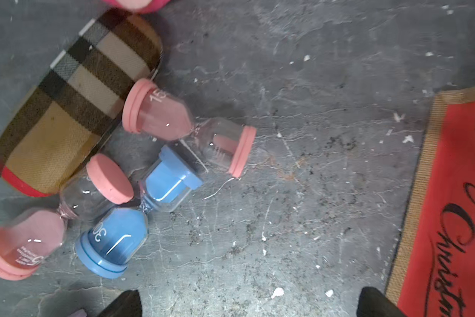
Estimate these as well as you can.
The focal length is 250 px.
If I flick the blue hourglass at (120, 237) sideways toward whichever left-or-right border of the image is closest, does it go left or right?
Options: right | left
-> left
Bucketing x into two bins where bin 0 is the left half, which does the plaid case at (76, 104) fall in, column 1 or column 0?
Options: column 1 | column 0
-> column 0
